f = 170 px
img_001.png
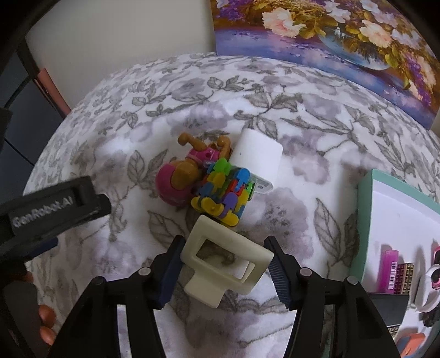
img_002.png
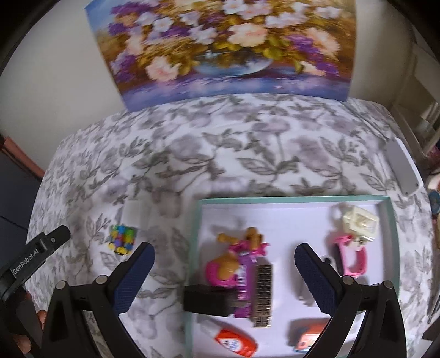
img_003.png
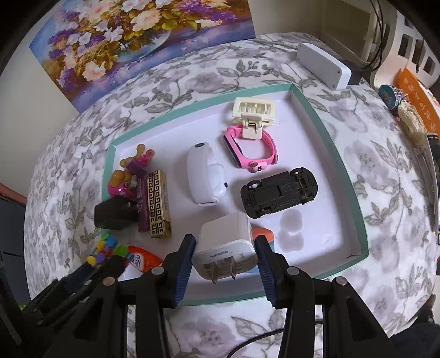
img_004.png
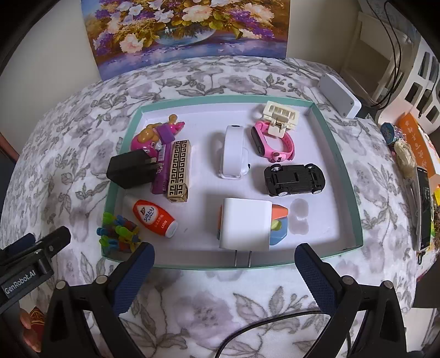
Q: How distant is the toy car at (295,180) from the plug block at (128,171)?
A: Estimated: 179 mm.
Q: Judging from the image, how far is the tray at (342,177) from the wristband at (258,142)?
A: 119 mm
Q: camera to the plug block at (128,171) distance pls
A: The plug block at (128,171) sits about 162 mm away.
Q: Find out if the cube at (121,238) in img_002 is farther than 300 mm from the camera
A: no
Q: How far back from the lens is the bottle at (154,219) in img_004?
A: Approximately 162 mm.
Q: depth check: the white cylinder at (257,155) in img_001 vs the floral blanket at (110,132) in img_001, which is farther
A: The floral blanket, I'd say.
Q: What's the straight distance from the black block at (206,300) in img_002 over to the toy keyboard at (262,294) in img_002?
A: ~64 mm
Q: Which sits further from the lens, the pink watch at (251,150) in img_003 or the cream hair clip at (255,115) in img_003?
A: The pink watch is farther.
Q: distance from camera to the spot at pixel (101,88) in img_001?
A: About 363 mm from the camera.
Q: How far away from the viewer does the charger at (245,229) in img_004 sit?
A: 130 mm from the camera.
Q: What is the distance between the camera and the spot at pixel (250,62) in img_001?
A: It's 260 mm away.
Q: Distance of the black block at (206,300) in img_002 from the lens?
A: Roughly 146 mm.
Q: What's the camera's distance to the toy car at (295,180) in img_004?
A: Looks like 168 mm.
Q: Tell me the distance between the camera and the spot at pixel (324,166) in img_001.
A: That's 148 mm.
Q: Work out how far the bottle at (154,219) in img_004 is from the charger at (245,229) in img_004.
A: It's about 93 mm.
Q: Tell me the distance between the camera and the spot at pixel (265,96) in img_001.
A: Estimated at 183 mm.
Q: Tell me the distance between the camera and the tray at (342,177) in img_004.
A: Looks like 178 mm.
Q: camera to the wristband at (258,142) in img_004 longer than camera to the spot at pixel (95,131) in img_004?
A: no
